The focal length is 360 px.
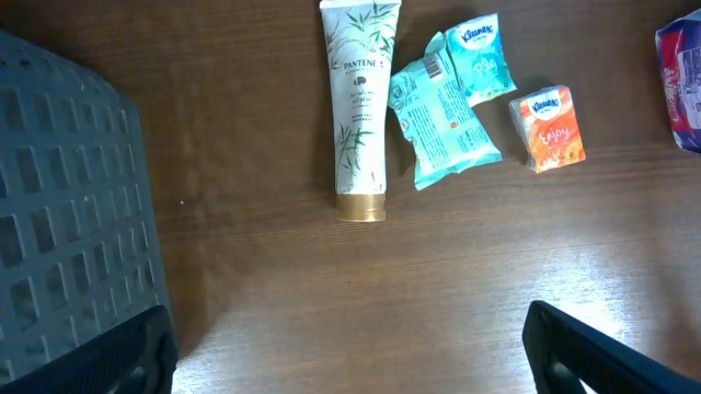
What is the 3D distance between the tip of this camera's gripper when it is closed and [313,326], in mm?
326

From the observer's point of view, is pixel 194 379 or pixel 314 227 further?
pixel 194 379

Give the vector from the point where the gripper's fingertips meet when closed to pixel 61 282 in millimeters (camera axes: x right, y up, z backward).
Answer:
(-181, -20, -126)

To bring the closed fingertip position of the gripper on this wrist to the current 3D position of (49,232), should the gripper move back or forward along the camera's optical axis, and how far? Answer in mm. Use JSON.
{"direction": "forward", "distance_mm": 120}

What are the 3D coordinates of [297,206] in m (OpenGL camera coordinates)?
(-0.057, -0.009, -0.378)

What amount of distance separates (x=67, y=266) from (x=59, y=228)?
2.5 cm

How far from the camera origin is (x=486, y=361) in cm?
40.8

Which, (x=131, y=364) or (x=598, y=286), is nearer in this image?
(x=131, y=364)

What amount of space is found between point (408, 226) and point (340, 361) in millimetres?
176

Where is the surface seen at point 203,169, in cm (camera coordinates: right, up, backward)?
(-15.5, 3.0, -37.1)

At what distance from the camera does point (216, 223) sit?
380 mm

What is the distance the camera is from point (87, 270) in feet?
0.810

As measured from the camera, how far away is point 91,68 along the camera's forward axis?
0.355 metres

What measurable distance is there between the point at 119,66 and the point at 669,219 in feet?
1.972

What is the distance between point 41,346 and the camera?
198mm

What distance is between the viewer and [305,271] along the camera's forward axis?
1.277 ft

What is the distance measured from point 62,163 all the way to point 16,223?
57 millimetres

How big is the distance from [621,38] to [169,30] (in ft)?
1.483

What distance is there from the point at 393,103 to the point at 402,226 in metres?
0.128

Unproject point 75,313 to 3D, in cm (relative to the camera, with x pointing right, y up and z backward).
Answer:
(-18.1, -7.6, -23.0)

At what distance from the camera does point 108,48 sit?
0.352 m

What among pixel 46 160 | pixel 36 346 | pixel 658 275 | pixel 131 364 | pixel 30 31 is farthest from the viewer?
pixel 658 275

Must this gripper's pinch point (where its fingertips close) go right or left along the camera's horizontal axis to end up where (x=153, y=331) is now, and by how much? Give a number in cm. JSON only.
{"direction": "left", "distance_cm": 4.7}

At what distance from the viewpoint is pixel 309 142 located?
1.207 ft

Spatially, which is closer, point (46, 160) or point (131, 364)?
point (131, 364)

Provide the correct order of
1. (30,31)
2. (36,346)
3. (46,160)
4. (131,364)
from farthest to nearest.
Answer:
(30,31), (46,160), (36,346), (131,364)

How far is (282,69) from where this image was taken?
35.6 cm
